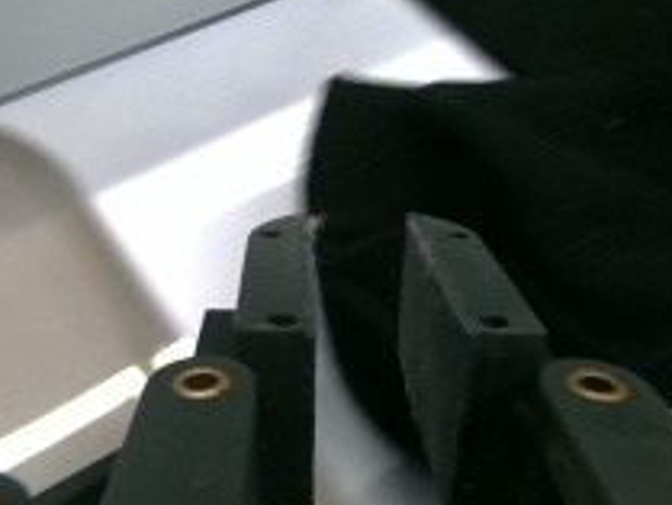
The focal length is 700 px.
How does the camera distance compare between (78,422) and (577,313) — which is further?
(577,313)

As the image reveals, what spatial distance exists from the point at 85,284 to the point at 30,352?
19 mm

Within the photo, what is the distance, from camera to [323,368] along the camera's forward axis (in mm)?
145

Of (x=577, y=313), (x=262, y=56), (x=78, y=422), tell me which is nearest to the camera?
(x=78, y=422)

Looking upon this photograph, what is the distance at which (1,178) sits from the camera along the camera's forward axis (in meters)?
0.167

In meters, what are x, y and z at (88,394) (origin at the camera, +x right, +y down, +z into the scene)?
(-0.050, 0.029, 0.139)

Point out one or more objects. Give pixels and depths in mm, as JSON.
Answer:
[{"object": "sock", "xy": [602, 172], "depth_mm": 188}]

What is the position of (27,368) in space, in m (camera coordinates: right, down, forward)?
(-0.064, 0.024, 0.140)

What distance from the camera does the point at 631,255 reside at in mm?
172

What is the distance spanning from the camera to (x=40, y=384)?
0.139 meters

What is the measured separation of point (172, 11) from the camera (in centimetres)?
19.7

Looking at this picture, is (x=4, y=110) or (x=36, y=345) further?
(x=4, y=110)

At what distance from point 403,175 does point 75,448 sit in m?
0.101

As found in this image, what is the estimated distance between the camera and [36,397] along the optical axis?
137 millimetres

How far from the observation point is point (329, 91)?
0.644ft

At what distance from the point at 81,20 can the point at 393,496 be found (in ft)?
0.459

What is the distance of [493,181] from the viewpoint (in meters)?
0.177
